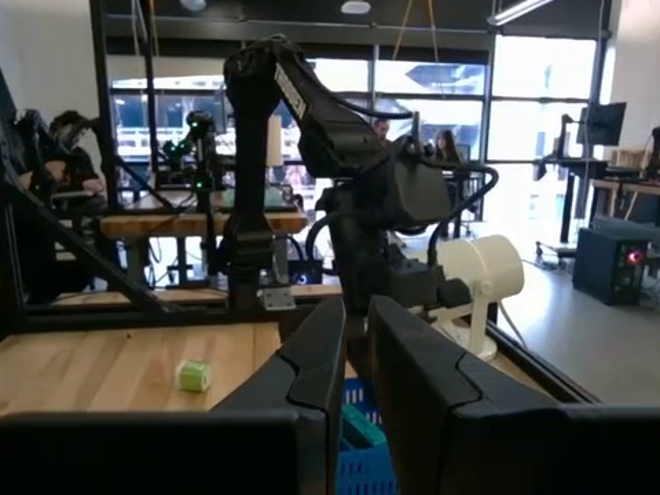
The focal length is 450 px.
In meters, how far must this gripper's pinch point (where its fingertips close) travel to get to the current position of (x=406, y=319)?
0.020

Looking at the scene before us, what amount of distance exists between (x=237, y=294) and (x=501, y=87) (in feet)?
14.353

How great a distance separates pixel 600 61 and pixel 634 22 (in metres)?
0.379

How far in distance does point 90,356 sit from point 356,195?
17.76 inches

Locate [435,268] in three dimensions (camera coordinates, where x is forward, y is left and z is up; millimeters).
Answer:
(416, -97, -20)

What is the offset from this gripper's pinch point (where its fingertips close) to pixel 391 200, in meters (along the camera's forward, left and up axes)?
(0.261, -0.042, 0.057)

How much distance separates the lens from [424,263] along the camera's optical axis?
0.424 metres

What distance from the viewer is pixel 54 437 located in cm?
3.5

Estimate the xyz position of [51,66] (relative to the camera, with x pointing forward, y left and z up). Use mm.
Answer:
(3185, 2032, 1319)

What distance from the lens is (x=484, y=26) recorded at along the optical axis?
13.918 feet

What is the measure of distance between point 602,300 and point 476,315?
9.892 ft

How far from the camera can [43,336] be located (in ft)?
2.188

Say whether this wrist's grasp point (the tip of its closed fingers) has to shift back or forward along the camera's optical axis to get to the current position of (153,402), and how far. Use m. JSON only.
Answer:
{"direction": "forward", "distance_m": 0.398}

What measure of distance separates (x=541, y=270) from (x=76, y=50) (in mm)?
4035

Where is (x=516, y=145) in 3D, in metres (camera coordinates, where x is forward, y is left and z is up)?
(4.488, -1.865, 1.026)

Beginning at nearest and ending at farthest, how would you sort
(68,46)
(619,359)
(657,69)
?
1. (619,359)
2. (68,46)
3. (657,69)

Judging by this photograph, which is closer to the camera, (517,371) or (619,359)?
(517,371)

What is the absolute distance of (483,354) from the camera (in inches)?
24.04

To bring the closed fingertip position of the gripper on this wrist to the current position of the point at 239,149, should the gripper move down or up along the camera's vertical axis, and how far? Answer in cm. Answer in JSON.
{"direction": "up", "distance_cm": 16.0}

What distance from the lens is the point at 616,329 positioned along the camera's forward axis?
2.674m

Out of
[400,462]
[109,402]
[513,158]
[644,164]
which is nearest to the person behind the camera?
[400,462]

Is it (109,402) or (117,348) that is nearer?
(109,402)

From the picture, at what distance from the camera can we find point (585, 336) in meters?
2.585

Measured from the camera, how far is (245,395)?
6.2 cm

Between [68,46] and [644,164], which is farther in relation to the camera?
[644,164]

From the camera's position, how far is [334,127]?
0.428 meters

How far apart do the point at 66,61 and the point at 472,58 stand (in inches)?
137.99
